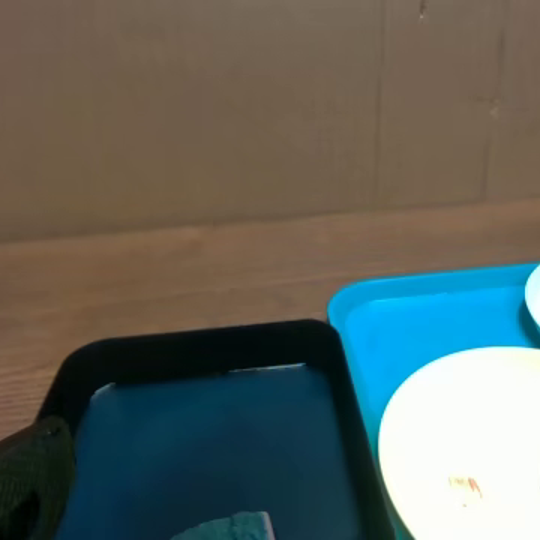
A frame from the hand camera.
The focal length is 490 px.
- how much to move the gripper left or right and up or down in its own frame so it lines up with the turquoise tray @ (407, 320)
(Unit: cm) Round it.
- It's 8 cm to the right and 15 cm down.
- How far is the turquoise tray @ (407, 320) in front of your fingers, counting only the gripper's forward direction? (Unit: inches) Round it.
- Around 11 in to go.
